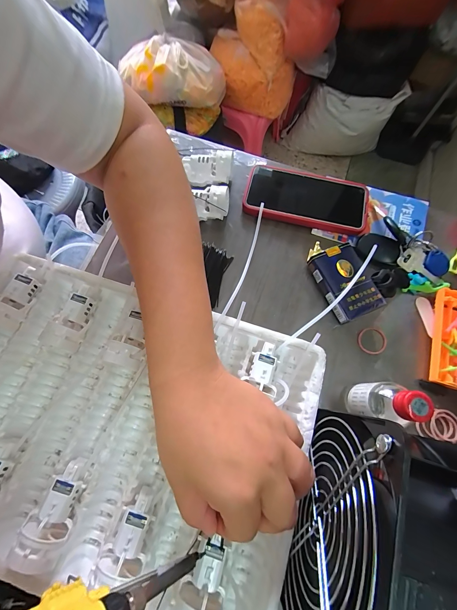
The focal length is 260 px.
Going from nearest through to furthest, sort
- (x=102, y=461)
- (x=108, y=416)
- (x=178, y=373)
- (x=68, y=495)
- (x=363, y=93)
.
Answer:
1. (x=178, y=373)
2. (x=68, y=495)
3. (x=102, y=461)
4. (x=108, y=416)
5. (x=363, y=93)

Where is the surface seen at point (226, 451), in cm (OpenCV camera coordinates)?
(-0.1, 9.4, 16.8)

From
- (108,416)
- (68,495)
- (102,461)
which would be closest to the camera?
(68,495)

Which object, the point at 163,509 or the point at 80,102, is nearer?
the point at 80,102

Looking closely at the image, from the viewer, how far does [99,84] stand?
0.198 meters

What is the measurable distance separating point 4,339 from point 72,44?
27.5 cm

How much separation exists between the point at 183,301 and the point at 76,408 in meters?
0.173

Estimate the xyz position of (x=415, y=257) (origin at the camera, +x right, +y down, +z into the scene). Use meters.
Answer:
(0.226, -0.058, 0.318)

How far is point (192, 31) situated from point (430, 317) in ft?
4.552

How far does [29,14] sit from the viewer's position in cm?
16.1

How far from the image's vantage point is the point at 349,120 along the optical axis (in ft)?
3.924

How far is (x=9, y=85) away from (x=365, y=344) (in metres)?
0.373

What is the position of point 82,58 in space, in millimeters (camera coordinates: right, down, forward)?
(-104, -176, 188)

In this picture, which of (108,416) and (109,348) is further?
(108,416)

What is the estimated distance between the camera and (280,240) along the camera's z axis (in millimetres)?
344

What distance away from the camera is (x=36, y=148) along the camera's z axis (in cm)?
20.3

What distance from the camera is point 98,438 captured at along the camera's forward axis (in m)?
0.260

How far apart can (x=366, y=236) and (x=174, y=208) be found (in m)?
0.251

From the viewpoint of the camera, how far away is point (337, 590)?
0.151 m

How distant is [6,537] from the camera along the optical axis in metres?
0.229

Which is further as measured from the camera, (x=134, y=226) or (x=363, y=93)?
(x=363, y=93)

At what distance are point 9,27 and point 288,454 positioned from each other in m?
0.318

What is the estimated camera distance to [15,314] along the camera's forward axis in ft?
0.838
